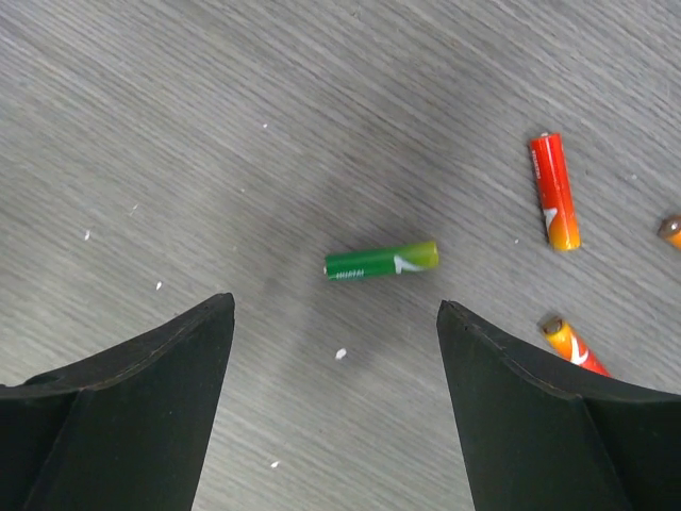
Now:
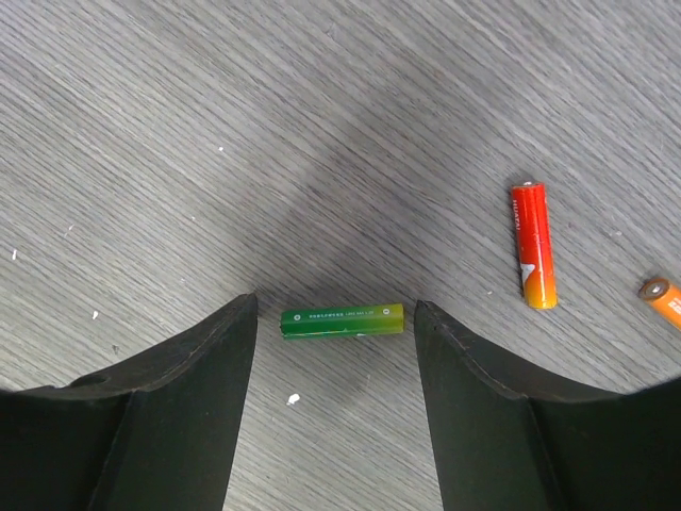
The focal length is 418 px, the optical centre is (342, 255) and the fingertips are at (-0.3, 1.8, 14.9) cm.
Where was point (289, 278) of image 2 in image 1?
[331, 239]
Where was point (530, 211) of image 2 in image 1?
[548, 161]
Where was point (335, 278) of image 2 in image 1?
[373, 236]
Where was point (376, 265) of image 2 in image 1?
[409, 222]
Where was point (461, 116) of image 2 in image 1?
[478, 79]
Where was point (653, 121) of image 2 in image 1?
[658, 69]
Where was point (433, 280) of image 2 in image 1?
[463, 233]
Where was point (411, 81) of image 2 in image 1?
[431, 51]
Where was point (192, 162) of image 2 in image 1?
[240, 139]
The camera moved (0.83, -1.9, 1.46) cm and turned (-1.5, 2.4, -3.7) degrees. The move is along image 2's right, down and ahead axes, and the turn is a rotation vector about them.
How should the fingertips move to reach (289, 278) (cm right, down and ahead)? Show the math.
Same point in image 1: (331, 239)
Lens distortion: small
Without the rotation = (331, 239) rotated by (1.5, -2.4, 3.7) degrees = (315, 227)
Shift in y = 227 - 278 = -51 px
Pixels from centre = 227 - 255 = -28 px
Depth = (focal length * move down - pixels from centre * move ahead) / shift = (418 * (-1.9) - (-28) * 1.46) / (-51) = (-794.2 - (-40.88)) / (-51) = -753.32 / (-51) = 14.8 cm
Right of the camera = (x - centre x) * depth / focal length = (289 - 342) * 14.8 / 418 = -1.9 cm
Down from the camera = (y - centre y) * depth / focal length = (278 - 255) * 14.8 / 418 = 0.8 cm
Offset = (right, down, depth) - fingertips = (-1.9, 0.8, 14.8) - (-0.3, 1.8, 14.9) = (-1.6, -1.0, -0.1) cm
Between the fingers? maybe
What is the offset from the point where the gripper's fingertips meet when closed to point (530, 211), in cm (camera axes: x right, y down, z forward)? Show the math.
Same point in image 1: (548, 161)
Lens distortion: small
Without the rotation = (548, 161) rotated by (1.5, -2.4, 3.7) degrees = (534, 164)
Shift in y = 164 - 211 = -47 px
Pixels from centre = 164 - 255 = -91 px
Depth = (focal length * move down - pixels from centre * move ahead) / shift = (418 * (-1.9) - (-91) * 1.46) / (-47) = (-794.2 - (-132.86)) / (-47) = -661.34 / (-47) = 14.1 cm
Right of the camera = (x - centre x) * depth / focal length = (530 - 342) * 14.1 / 418 = 6.3 cm
Down from the camera = (y - centre y) * depth / focal length = (211 - 255) * 14.1 / 418 = -1.5 cm
Offset = (right, down, depth) - fingertips = (6.3, -1.5, 14.1) - (-0.3, 1.8, 14.9) = (6.6, -3.3, -0.8) cm
Between the fingers? no
